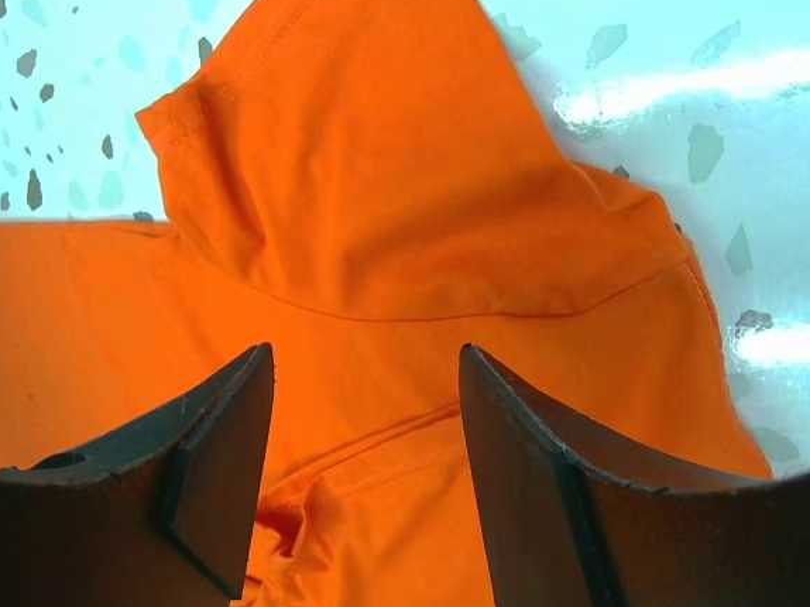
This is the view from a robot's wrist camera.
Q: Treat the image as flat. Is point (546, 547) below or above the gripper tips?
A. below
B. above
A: A. below
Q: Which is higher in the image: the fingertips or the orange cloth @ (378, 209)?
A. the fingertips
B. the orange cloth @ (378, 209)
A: B. the orange cloth @ (378, 209)
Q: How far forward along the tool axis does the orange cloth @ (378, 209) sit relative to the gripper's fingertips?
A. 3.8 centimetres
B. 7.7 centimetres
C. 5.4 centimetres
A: B. 7.7 centimetres
